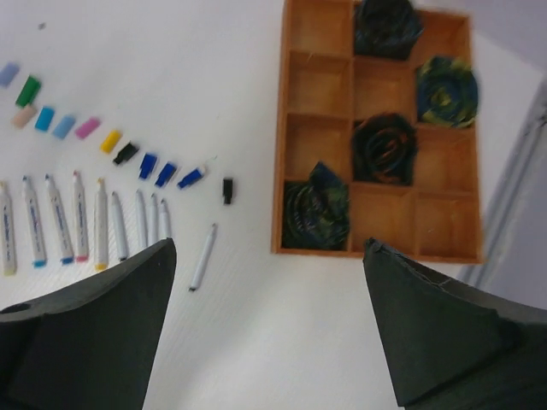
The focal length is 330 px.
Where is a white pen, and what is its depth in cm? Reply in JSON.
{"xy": [67, 254], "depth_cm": 38.7}
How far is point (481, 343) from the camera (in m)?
0.067
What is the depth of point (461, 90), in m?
0.425
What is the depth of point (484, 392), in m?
0.071
